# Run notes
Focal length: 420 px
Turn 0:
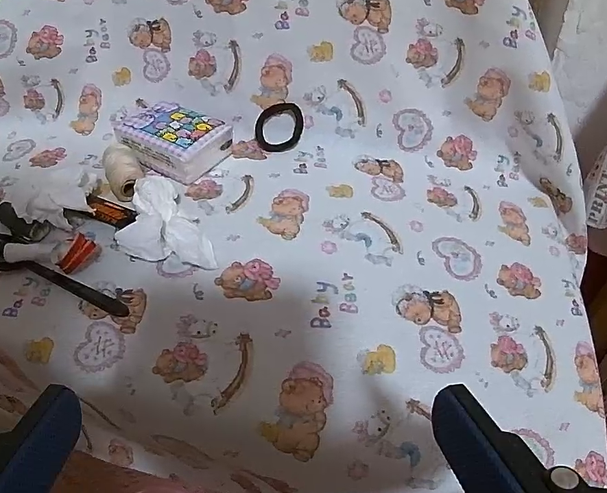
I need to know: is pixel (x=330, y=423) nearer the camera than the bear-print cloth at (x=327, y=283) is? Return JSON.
{"value": true}
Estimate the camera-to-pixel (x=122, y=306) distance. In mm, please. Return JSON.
{"value_mm": 201}
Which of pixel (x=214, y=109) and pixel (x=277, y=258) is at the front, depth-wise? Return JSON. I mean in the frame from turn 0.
{"value": "pixel (x=277, y=258)"}
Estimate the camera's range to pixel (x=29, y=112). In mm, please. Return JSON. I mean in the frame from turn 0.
{"value_mm": 322}
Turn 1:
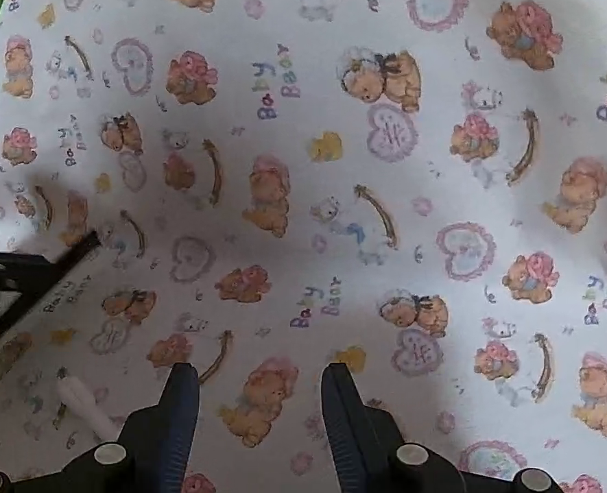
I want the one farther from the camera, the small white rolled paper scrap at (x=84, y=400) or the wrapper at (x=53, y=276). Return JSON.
{"value": "wrapper"}
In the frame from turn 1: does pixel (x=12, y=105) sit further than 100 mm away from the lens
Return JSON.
{"value": true}
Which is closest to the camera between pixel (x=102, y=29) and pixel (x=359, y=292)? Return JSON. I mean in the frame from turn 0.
{"value": "pixel (x=359, y=292)"}
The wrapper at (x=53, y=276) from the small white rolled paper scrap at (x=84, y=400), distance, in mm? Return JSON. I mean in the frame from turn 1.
{"value_mm": 85}
